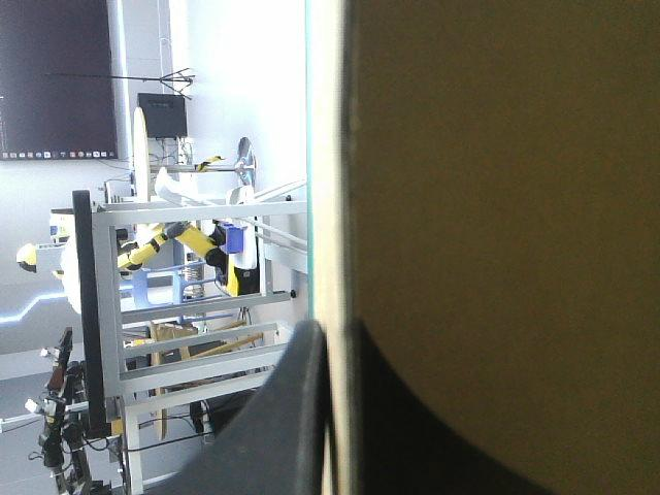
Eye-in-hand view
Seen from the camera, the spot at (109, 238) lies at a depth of 1.77 m.
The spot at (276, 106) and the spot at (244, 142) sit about 0.73 m from each other.
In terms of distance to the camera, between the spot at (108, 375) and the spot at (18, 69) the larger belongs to the spot at (18, 69).
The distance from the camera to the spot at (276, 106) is 3.37 m.
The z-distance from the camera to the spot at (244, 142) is 4.02 m.
